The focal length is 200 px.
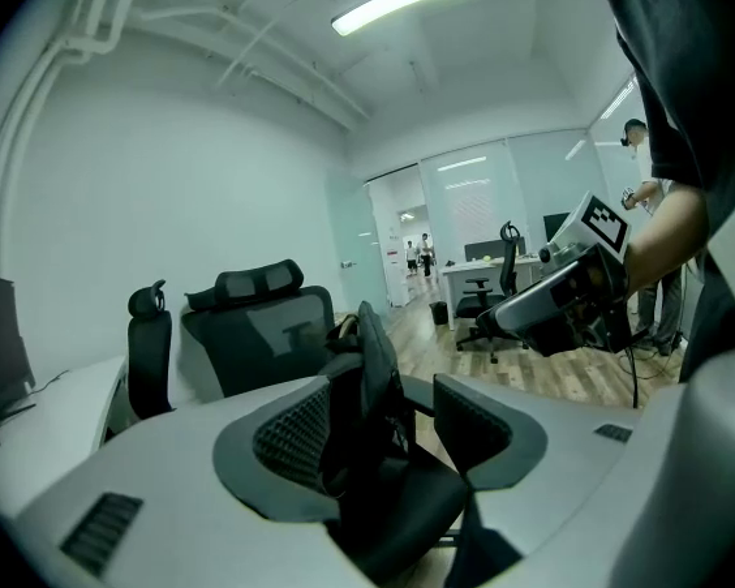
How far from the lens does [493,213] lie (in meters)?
2.294

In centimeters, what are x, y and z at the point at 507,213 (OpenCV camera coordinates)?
(191.3, -109.8, 219.2)

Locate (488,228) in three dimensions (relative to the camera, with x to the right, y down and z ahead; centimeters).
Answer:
(168.0, -90.4, 237.8)

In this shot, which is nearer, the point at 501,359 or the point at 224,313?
the point at 224,313

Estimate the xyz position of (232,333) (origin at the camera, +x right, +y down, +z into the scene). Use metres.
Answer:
(-0.511, 0.153, 0.676)

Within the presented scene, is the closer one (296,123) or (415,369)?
(415,369)

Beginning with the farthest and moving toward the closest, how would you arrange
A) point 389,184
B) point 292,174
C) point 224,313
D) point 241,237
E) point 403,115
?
point 389,184 > point 403,115 > point 292,174 > point 241,237 > point 224,313

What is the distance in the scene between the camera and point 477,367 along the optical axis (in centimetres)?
150.8

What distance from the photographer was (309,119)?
91.00 inches

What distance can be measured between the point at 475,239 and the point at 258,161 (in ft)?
9.509

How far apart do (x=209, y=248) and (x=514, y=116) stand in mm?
4016

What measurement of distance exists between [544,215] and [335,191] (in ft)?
9.741

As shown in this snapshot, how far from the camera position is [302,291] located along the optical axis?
2.830 ft

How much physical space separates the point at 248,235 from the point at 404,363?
197.2 cm

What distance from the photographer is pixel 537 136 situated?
1640 millimetres

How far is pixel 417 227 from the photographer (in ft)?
12.973

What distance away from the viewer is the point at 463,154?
2282 millimetres

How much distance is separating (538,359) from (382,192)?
3.602 metres

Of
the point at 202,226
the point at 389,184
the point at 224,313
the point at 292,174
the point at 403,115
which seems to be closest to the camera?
the point at 224,313

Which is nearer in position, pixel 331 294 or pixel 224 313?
pixel 224 313

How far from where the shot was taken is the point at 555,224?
5.908ft

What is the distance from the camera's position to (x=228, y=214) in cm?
151.5
